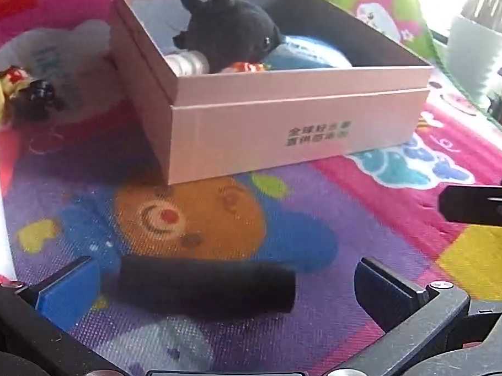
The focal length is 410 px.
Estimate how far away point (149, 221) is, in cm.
21.4
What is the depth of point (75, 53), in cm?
36.0
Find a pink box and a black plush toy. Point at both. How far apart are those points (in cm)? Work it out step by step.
Pink box: pixel (213, 124), depth ≈ 22.6 cm
Black plush toy: pixel (228, 30), depth ≈ 30.8 cm
Offset across the image ≈ 8.1 cm
Depth offset = 30.8 − 22.6 = 8.2 cm
Straight-line distance = √(offset across the image² + depth offset²) = √(8.1² + 8.2²) = 11.5 cm
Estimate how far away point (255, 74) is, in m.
0.220
